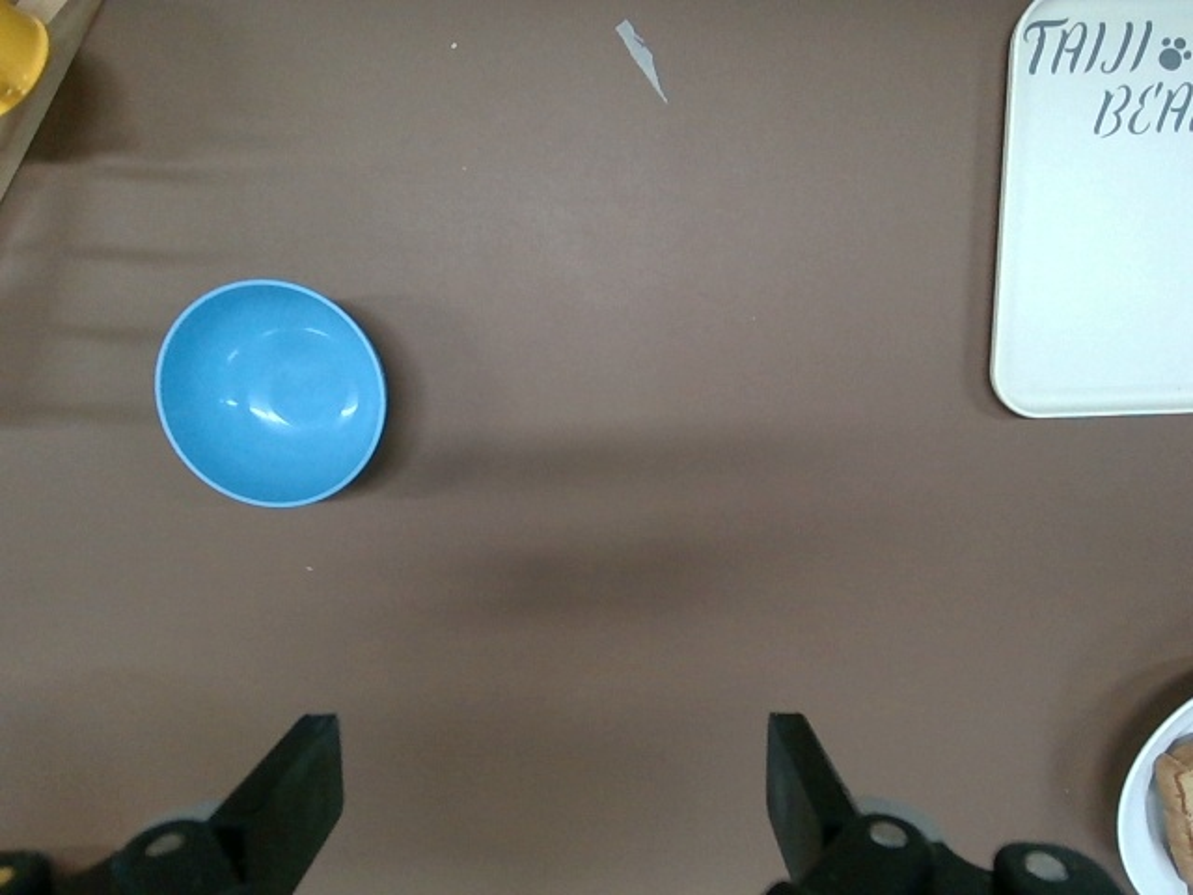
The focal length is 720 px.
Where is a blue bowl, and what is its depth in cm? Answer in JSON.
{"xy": [271, 381], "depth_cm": 46.2}
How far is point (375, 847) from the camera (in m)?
0.537
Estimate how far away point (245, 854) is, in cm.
11.2
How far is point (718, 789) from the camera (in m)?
0.533
